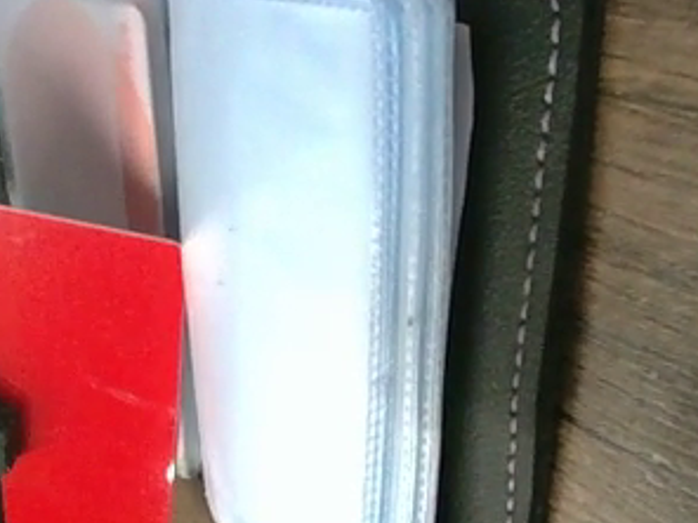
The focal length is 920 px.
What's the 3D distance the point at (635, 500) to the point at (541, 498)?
Approx. 1.4 cm
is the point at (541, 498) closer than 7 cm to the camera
No
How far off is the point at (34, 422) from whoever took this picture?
Approx. 17.7 cm
